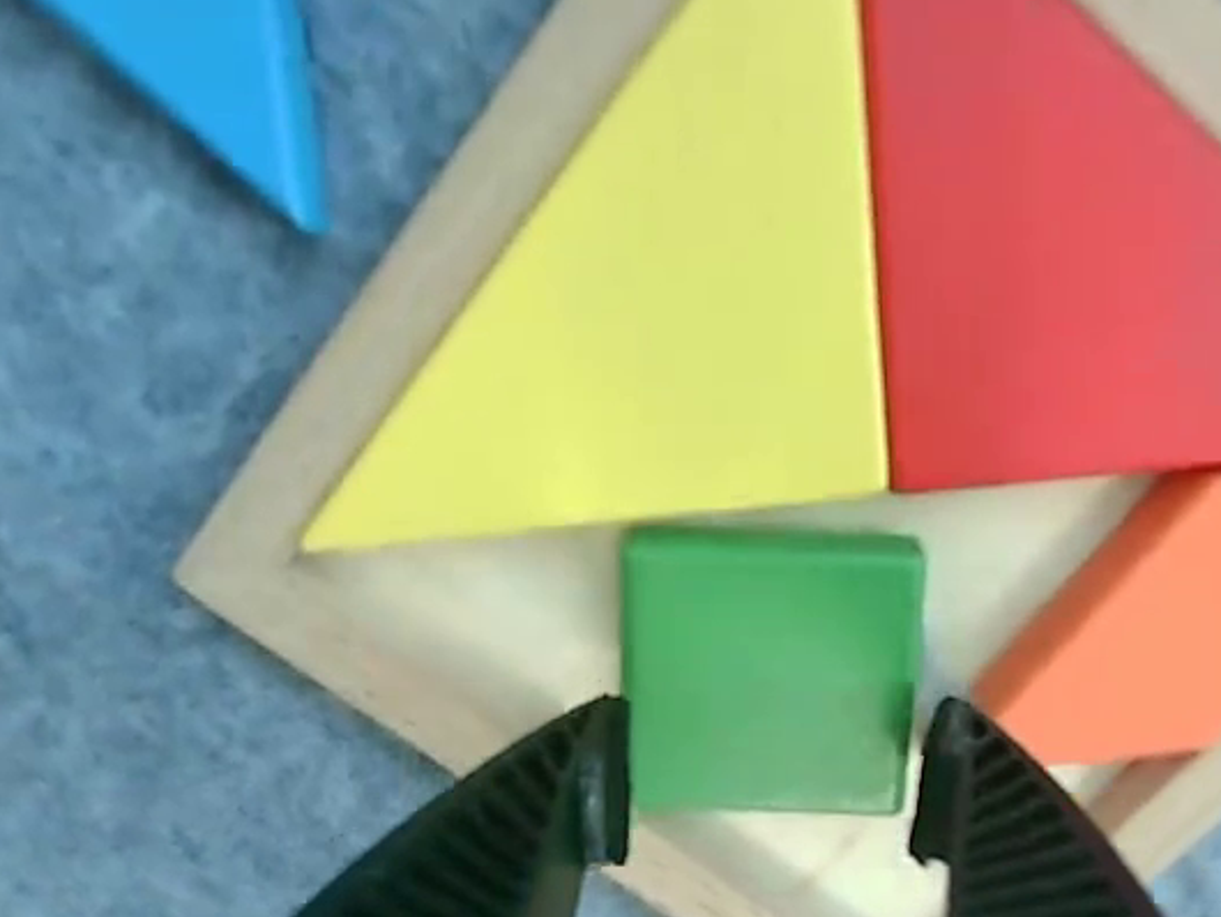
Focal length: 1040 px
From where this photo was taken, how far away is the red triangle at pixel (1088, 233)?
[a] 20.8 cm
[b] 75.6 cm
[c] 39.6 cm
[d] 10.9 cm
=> d
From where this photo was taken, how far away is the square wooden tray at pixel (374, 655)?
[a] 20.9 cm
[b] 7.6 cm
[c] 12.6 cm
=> c
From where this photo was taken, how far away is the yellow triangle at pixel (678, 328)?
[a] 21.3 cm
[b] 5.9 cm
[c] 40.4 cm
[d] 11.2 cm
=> d
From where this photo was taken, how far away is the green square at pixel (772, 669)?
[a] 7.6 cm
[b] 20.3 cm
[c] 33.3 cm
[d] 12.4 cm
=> d
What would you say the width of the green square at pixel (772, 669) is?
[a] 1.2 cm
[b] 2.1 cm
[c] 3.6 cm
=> c
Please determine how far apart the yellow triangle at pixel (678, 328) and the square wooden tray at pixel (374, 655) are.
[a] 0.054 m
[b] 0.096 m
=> a
